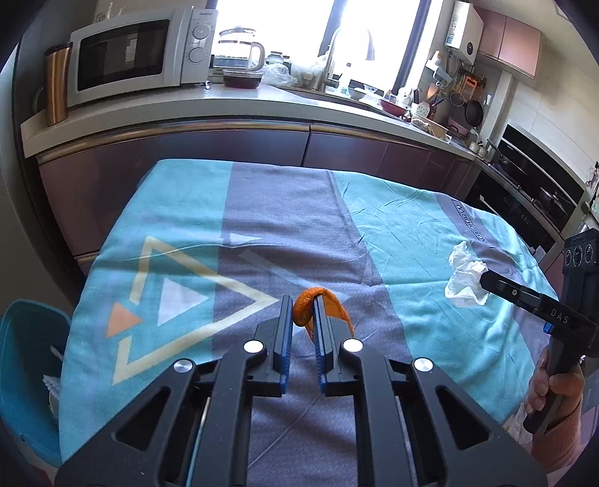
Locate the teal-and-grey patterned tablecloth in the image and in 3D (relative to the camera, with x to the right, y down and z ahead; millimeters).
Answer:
(284, 221), at (-20, -25, 269)

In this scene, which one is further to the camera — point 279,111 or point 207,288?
point 279,111

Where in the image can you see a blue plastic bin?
(22, 360)

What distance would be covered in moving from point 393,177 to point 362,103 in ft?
1.820

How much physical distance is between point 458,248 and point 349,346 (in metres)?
0.183

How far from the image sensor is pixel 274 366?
0.073 meters

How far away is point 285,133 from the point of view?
0.538m

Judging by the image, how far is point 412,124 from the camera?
91.5 centimetres

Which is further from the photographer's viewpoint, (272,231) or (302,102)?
(302,102)

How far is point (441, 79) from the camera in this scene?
3.825 feet

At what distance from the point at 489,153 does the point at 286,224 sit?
81.17 inches

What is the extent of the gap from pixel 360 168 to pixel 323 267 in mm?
623

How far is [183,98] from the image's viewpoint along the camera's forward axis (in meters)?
0.373

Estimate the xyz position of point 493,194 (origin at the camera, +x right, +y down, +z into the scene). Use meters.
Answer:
(1.303, -0.330, 1.138)

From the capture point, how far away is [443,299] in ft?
0.786

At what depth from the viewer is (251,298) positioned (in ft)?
0.615

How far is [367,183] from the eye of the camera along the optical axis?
1.292 feet

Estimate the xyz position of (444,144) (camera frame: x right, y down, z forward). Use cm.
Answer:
(72.0, -49.6, 91.7)

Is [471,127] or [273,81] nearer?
[273,81]
